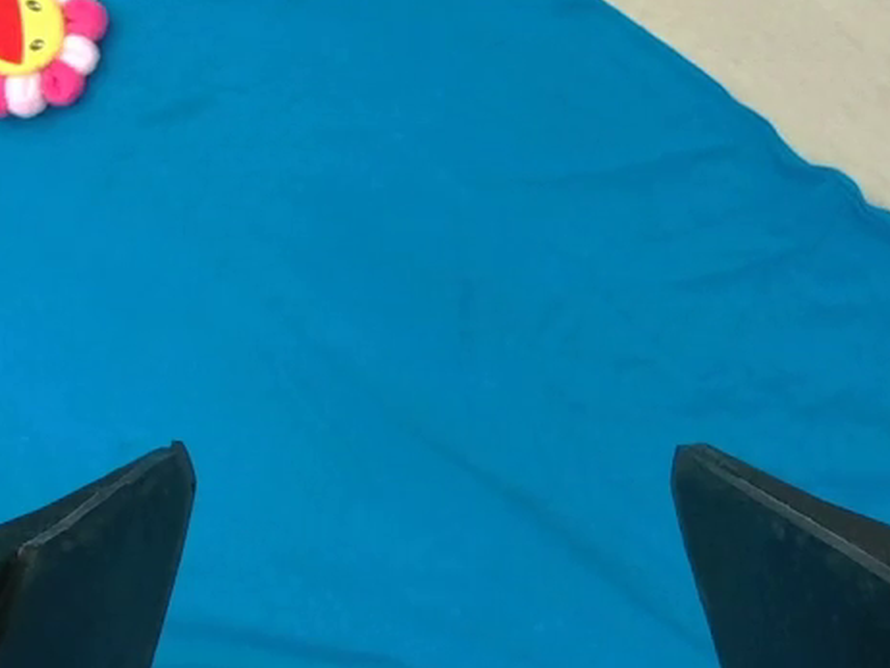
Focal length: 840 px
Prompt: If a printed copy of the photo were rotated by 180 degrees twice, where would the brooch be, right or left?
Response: Left.

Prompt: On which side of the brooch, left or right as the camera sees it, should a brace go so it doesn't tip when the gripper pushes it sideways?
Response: Left.

